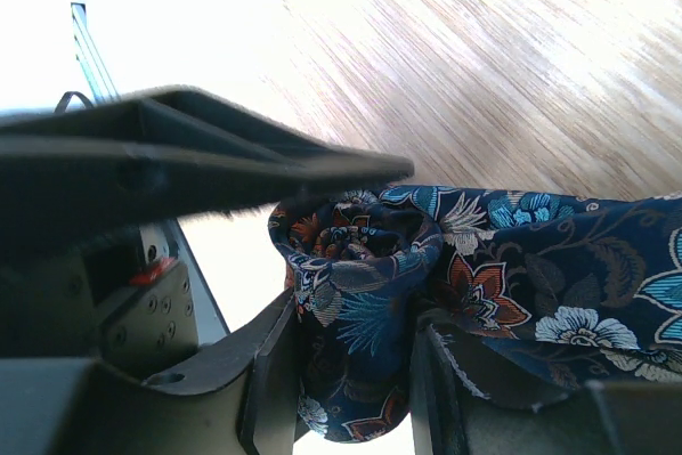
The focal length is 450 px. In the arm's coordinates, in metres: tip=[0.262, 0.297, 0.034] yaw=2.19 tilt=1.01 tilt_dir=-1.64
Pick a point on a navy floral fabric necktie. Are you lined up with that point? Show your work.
Navy floral fabric necktie: pixel (569, 290)
Where the gripper would land, going straight down: (412, 280)
Offset right in the image: about 0.064 m
Offset up in the image: about 0.022 m, after correcting for the viewing angle (in raw pixels, the point is below the landing spot)
Image right, in the arm's axes = (cos(yaw), sin(yaw)) = (cos(2.19), sin(2.19)) = (-0.580, 0.814)
Image up, in the arm's axes = (-sin(yaw), cos(yaw)) = (-0.814, -0.580)
Move = offset right * image right + offset up * image up = 0.064 * (-0.580, 0.814) + 0.022 * (-0.814, -0.580) = (-0.055, 0.039) m
Target = tip + move = (0.262, 0.297) + (-0.055, 0.039) = (0.207, 0.336) m
Length of the move = sqrt((-0.055)^2 + 0.039^2) = 0.067 m
Lined up (within 0.02 m)? 0.067 >= 0.02, so no
